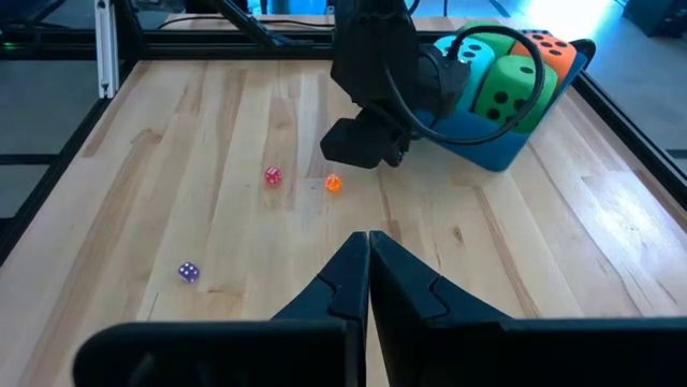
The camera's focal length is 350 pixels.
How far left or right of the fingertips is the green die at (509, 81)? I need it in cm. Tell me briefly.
Estimate: 19.4 centimetres to the right.
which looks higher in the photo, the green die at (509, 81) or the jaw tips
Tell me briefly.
The green die at (509, 81) is higher in the photo.
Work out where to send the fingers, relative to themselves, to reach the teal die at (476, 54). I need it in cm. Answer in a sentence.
I'd say 16.4 centimetres to the right, 6.4 centimetres up and 39.5 centimetres forward.
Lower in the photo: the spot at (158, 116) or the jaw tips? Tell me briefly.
In the photo, the jaw tips appear lower than the spot at (158, 116).
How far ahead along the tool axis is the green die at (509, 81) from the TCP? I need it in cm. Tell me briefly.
35.1 centimetres in the pointing direction.
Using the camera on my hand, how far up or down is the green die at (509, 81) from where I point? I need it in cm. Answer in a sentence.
The green die at (509, 81) is 3.3 centimetres up.
